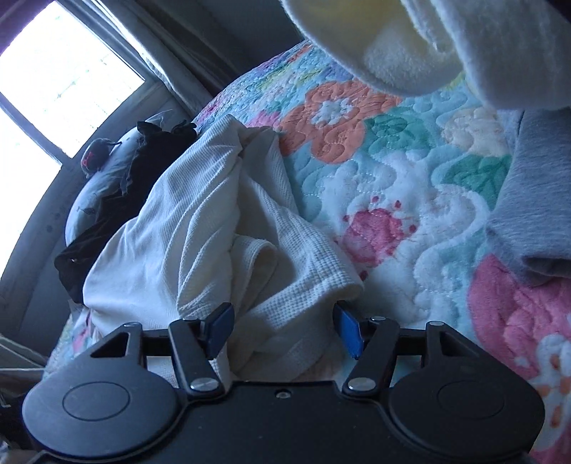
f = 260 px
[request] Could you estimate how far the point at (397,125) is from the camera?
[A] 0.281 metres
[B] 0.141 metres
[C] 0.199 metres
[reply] C
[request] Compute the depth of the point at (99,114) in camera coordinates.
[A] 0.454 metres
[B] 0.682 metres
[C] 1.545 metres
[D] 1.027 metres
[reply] D
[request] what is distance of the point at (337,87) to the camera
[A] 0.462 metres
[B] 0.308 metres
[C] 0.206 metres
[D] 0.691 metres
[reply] B
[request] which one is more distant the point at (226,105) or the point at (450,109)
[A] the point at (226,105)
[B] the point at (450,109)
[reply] A
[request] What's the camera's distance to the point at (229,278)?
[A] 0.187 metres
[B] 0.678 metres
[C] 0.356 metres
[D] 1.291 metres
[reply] A
